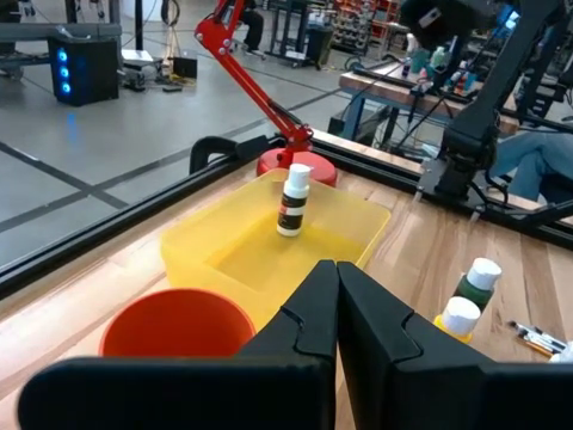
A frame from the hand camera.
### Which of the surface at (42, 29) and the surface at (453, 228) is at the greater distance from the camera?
The farther one is the surface at (42, 29).

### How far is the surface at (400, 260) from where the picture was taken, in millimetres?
I'd say 542 mm.

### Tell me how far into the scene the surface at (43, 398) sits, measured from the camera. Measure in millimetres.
The depth is 36 mm.

